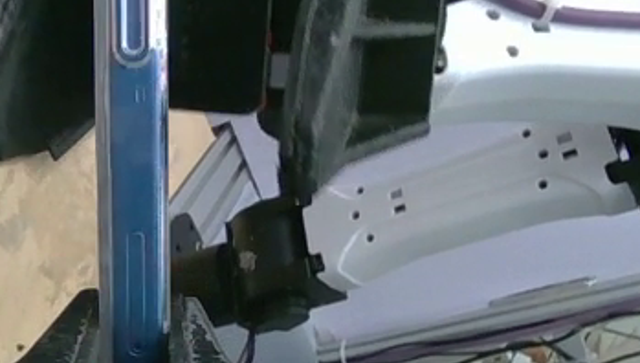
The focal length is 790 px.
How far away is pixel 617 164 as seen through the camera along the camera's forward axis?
47.8 centimetres

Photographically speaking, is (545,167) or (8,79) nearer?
(8,79)

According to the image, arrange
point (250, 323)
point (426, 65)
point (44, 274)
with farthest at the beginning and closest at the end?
1. point (250, 323)
2. point (44, 274)
3. point (426, 65)

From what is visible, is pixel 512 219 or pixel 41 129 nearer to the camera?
pixel 41 129

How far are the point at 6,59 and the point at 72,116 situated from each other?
24 millimetres

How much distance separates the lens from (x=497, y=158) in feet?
1.669

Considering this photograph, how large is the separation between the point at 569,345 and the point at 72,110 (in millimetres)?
845

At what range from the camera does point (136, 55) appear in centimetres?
11.1

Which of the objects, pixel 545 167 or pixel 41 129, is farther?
pixel 545 167

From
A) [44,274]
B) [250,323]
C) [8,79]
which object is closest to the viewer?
[8,79]

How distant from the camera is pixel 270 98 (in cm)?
20.4

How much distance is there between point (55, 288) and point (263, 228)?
15.1cm

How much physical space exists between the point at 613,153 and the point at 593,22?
0.396 feet

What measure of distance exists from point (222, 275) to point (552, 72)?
29.7 centimetres

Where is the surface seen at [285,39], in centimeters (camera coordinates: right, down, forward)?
(-0.9, -3.6, 19.9)

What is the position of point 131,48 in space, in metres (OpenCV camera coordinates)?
(-0.027, -0.019, 0.111)

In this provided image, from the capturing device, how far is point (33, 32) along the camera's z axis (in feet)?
0.441

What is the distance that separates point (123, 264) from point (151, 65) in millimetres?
30

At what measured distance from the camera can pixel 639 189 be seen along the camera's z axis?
47.8 centimetres

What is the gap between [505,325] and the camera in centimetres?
89.1

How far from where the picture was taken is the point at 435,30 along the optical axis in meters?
0.188

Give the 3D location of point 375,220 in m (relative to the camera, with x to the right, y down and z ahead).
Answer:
(0.033, 0.026, 0.535)

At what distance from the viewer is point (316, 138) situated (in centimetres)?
13.2
